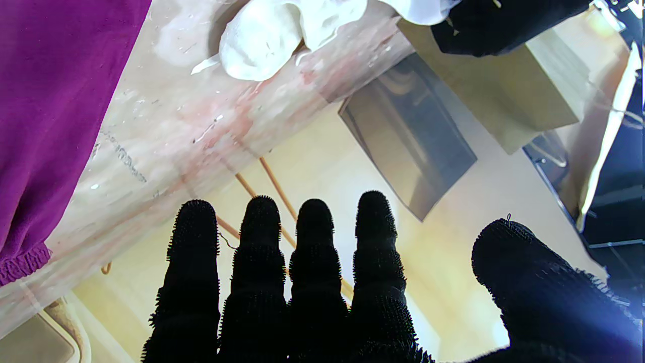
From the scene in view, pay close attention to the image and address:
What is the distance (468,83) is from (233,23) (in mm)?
376

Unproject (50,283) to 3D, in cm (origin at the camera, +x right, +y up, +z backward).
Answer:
(-32.2, -11.8, -32.5)

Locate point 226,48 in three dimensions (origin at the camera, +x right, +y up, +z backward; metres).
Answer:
(-0.059, 0.087, -0.176)

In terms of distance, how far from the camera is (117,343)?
43.2 cm

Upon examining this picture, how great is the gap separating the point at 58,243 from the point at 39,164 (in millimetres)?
160

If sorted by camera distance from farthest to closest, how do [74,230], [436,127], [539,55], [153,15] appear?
[436,127] > [539,55] > [74,230] > [153,15]

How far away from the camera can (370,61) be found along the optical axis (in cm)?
53.3

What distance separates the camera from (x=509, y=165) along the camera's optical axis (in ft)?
3.170

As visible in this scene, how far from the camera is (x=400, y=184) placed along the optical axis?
759 mm

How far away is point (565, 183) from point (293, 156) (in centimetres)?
153.4

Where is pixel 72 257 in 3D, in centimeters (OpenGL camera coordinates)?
(-28.0, -8.3, -31.1)

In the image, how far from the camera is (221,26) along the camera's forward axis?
0.173 metres

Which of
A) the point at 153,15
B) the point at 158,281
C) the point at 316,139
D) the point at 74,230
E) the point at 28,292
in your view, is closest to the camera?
the point at 153,15

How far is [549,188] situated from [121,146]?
4.333ft

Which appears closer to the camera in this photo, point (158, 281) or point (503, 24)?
point (503, 24)

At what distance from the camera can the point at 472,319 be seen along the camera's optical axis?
0.722 m

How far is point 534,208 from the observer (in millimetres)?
975

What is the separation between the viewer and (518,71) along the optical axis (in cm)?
36.6

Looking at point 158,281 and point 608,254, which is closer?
point 158,281

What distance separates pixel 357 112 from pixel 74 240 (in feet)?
2.058

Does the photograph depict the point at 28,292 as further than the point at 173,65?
Yes

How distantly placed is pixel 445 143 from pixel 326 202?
0.463 metres

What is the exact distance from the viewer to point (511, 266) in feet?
0.251
